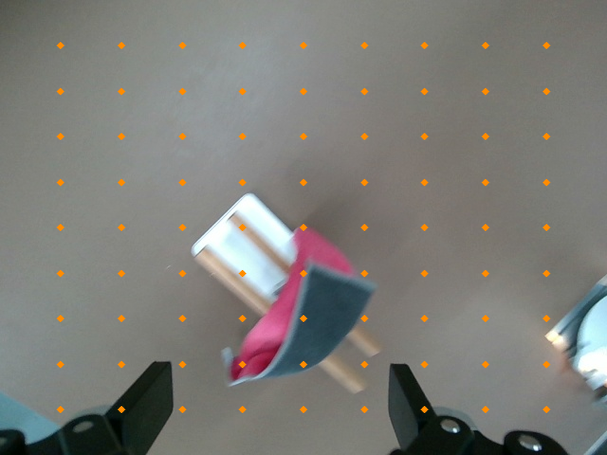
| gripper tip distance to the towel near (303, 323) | 161 mm. |
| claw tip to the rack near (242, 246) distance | 330 mm. |
